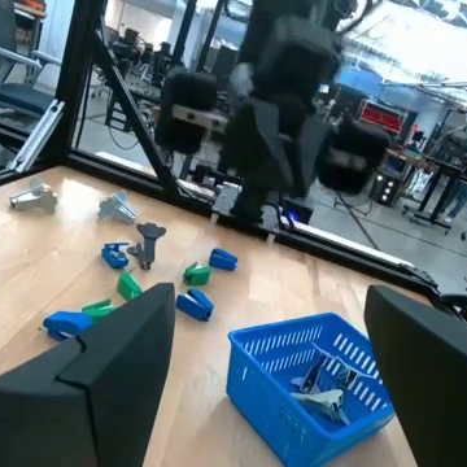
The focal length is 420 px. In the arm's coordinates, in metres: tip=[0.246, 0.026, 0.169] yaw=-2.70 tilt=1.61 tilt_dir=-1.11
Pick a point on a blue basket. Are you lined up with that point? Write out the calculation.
Blue basket: at (276, 352)
Spot straight below the gripper: below the image
Error right in the image ≈ 0.081 m
Error up in the image ≈ 0.236 m
Image right, in the arm's axes = (cos(yaw), sin(yaw)) = (cos(-2.70), sin(-2.70)) = (-0.904, -0.427)
Image up, in the arm's axes = (-sin(yaw), cos(yaw)) = (0.427, -0.904)
Move = error right × image right + error up × image up = 0.081 × (-0.904, -0.427) + 0.236 × (0.427, -0.904) = (0.028, -0.248) m
New position = tip + move = (0.246, 0.026) + (0.028, -0.248) = (0.274, -0.222) m
Distance to move = √(0.028² + (-0.248)²) = 0.250 m
Lined up (within 0.02 m)? 0.250 ≥ 0.02, so no
